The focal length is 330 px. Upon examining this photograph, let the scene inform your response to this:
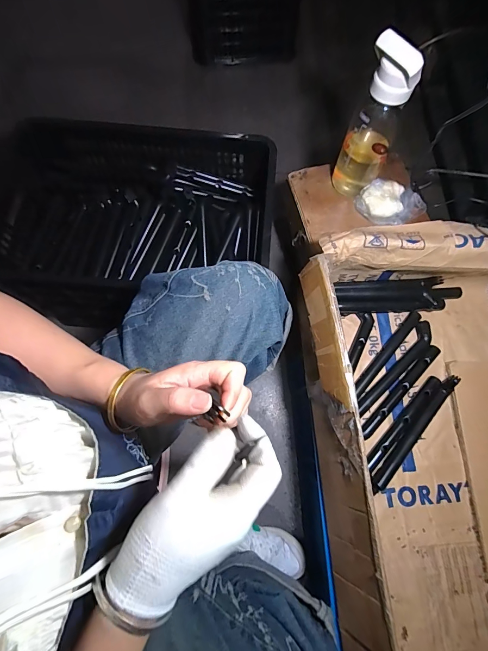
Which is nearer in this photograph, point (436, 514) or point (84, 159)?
point (436, 514)

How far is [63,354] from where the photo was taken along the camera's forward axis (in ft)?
1.069

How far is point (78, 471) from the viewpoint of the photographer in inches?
9.19

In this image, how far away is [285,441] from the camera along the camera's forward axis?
2.667 ft

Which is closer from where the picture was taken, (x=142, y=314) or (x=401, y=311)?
(x=142, y=314)

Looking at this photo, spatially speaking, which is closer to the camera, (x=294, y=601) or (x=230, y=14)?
(x=294, y=601)

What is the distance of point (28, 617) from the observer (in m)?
0.190

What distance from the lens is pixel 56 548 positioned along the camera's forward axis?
22.6cm

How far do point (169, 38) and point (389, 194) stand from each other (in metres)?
1.107

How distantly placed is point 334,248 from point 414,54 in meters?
0.280

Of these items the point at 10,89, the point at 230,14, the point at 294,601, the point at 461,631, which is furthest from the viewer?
the point at 10,89

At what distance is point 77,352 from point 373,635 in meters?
0.536

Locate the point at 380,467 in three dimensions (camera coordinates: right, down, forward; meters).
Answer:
(0.237, 0.246, 0.572)

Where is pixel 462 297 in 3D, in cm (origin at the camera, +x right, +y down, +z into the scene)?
(44.0, -5.7, 66.2)

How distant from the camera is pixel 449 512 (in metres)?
0.564

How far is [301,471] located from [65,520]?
64.1 cm

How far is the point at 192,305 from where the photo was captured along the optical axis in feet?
1.445

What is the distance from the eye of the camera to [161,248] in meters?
0.735

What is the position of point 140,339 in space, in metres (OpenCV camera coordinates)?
(-0.139, 0.019, 0.453)

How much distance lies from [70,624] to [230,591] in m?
0.295

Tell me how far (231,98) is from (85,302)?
0.966 meters

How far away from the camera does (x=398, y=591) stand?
0.530 metres

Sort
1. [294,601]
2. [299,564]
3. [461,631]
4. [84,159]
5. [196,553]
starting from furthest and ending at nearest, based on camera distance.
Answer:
[84,159] > [299,564] > [461,631] > [294,601] > [196,553]
